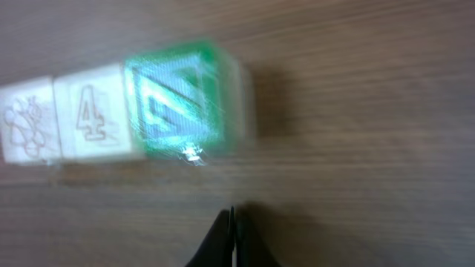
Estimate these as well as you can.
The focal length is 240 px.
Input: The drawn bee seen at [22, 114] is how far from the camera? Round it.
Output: The depth is 4 inches.
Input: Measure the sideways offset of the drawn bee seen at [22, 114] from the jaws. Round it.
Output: 3 inches left, more or less.
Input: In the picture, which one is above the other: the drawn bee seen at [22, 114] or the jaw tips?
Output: The drawn bee seen at [22, 114] appears above the jaw tips in the picture.
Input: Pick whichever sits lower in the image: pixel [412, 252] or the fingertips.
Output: In the image, pixel [412, 252] appears lower than the fingertips.
